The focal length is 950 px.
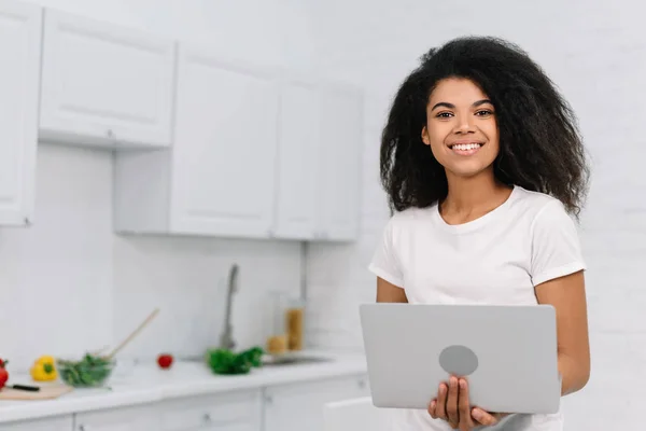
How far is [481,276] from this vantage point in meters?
1.86

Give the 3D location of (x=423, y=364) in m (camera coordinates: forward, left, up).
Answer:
(1.75, -0.19, -0.28)

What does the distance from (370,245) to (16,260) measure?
1701mm

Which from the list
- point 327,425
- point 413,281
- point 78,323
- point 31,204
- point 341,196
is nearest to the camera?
point 413,281

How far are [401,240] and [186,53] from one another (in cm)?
193

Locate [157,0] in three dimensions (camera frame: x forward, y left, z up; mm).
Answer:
(4004, 698, 908)

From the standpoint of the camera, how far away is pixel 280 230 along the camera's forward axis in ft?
13.5

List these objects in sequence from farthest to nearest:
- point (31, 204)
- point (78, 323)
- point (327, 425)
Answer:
point (78, 323), point (31, 204), point (327, 425)

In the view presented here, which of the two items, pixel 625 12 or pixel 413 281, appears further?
pixel 625 12

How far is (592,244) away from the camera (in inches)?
151

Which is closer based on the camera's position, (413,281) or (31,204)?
(413,281)

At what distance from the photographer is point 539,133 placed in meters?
1.89

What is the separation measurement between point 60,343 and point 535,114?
2.36m

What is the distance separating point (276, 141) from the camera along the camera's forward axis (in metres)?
4.09

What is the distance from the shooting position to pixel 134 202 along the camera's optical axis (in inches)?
148

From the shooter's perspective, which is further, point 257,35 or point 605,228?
point 257,35

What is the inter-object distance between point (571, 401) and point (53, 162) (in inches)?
88.9

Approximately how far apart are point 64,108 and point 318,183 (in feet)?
4.56

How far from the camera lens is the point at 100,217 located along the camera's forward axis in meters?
3.79

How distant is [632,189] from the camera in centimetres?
375

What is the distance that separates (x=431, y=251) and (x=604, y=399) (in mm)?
2129

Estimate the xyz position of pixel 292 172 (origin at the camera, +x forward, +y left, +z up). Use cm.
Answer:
(417, 13, 19)

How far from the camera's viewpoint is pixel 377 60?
4543mm
